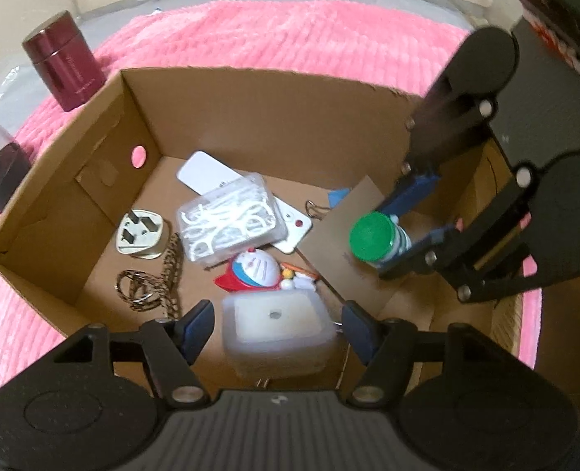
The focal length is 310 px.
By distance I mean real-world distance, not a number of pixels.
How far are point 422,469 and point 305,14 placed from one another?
2.192 ft

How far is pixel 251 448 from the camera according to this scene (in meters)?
0.046

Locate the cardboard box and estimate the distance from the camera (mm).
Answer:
(55, 184), 202 mm

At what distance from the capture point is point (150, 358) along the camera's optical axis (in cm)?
7.5

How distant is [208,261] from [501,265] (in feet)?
0.703

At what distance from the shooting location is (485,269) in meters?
0.111

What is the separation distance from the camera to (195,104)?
257 millimetres

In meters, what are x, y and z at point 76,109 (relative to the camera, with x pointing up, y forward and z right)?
(0.231, 0.430, -0.389)

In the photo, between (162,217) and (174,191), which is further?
(174,191)

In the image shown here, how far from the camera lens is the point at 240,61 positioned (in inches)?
16.71

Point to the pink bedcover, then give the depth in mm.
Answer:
(245, 31), 483 mm

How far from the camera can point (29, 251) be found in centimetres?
18.8

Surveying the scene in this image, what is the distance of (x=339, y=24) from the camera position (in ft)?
1.540

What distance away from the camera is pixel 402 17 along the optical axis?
0.484 meters

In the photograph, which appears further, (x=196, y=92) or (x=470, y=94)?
(x=196, y=92)

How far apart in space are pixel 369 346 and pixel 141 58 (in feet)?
2.073

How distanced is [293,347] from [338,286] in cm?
10.1

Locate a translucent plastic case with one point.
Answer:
(276, 333)

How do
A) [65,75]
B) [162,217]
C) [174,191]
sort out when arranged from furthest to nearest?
[65,75] > [174,191] > [162,217]

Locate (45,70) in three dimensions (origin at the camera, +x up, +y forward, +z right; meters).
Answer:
(0.303, 0.368, -0.444)
